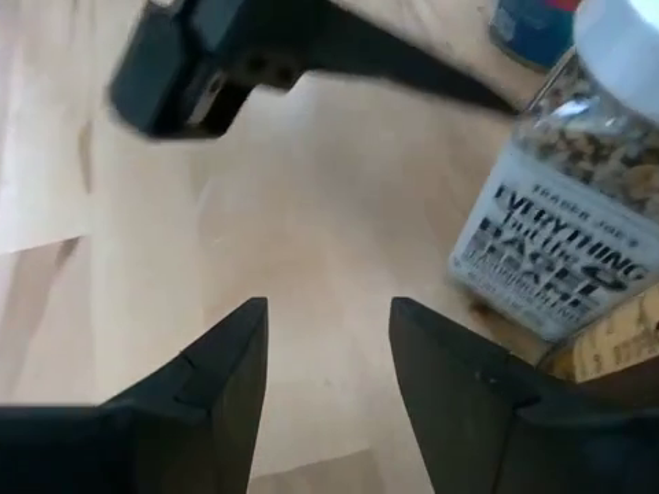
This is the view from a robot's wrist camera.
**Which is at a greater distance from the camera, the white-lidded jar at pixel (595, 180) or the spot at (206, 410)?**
the white-lidded jar at pixel (595, 180)

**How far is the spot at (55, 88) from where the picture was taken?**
205 mm

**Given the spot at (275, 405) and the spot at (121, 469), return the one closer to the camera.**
the spot at (121, 469)

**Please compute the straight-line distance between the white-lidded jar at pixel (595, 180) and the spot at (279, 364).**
101 mm

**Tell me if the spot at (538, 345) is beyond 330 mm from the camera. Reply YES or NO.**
NO

